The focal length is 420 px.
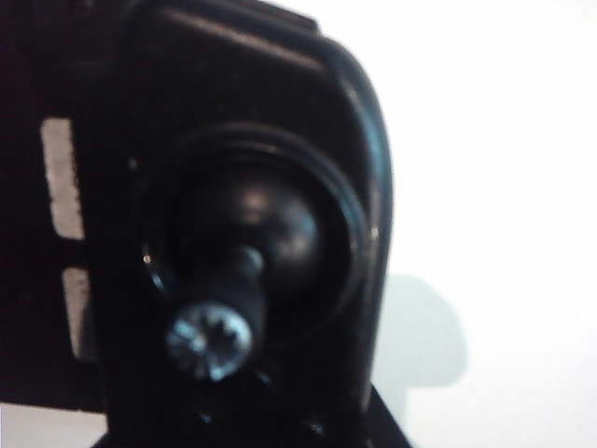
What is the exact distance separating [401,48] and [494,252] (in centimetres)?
5.3

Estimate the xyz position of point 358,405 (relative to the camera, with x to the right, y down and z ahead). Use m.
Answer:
(0.009, 0.030, 0.069)

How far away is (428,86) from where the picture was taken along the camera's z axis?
0.290 feet

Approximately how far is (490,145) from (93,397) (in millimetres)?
102

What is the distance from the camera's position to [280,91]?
57mm

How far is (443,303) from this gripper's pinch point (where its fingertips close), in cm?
5.0

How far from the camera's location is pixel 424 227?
102mm

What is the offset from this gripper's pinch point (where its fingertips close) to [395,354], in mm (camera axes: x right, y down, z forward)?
(35, -1, 23)

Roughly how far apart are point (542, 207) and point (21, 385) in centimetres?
12.3

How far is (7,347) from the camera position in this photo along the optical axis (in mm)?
88

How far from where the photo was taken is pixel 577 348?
113mm

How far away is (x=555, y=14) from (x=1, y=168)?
0.106 meters

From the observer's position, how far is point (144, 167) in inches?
2.40

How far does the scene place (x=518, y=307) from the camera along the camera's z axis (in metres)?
0.109

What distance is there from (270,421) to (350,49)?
7.2 centimetres

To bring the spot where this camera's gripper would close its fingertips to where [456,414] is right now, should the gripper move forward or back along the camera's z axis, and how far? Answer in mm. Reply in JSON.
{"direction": "forward", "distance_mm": 29}

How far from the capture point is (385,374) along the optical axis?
4.79 inches

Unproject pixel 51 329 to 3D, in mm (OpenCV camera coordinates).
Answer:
(-50, 21, 85)

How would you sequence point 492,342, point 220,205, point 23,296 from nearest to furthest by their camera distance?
point 220,205 → point 23,296 → point 492,342

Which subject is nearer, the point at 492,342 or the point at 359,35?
the point at 359,35

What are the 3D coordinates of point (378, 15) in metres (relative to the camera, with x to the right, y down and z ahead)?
(0.015, -0.041, 0.084)

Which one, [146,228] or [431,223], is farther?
[431,223]

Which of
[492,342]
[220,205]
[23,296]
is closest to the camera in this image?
[220,205]

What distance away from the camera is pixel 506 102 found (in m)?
0.090

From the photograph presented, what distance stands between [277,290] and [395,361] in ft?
0.229

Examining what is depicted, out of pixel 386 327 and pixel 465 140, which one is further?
pixel 386 327

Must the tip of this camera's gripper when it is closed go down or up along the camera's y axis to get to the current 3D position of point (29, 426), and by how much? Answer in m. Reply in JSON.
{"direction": "down", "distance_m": 0.031}
